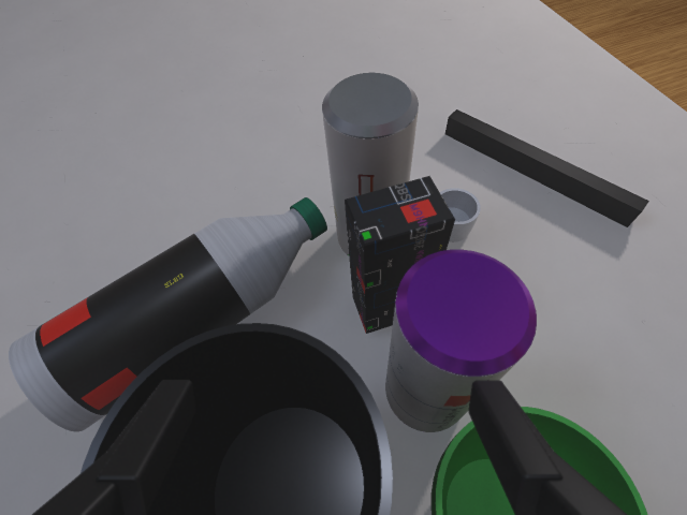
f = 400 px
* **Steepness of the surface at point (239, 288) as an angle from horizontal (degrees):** 58 deg
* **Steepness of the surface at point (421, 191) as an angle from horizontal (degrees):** 0 deg
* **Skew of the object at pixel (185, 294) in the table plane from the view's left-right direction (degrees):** 38 deg
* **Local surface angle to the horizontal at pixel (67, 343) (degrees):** 9 deg
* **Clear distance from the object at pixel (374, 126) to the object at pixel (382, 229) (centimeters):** 2.1 cm
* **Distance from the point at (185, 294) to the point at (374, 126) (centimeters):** 14.7 cm
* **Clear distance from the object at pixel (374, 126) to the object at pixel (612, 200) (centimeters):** 11.3 cm
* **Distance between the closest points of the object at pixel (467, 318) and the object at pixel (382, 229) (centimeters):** 2.3 cm
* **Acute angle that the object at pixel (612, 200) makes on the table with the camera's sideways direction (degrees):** 42 deg
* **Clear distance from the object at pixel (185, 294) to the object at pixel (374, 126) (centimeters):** 0.8 cm
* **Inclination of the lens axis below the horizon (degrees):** 58 deg
